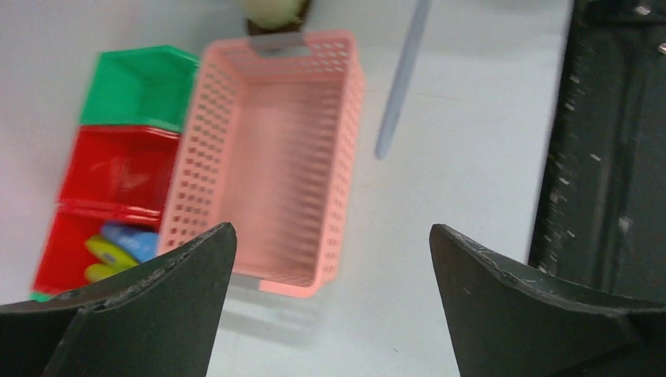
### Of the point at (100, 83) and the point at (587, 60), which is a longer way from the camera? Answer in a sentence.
My answer is the point at (100, 83).

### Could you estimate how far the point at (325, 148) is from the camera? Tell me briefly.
Close to 449 mm.

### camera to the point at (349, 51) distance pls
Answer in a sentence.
It's about 393 mm away.

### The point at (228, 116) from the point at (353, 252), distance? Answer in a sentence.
My estimate is 266 mm.

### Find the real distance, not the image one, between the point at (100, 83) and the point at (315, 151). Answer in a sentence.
My estimate is 368 mm.

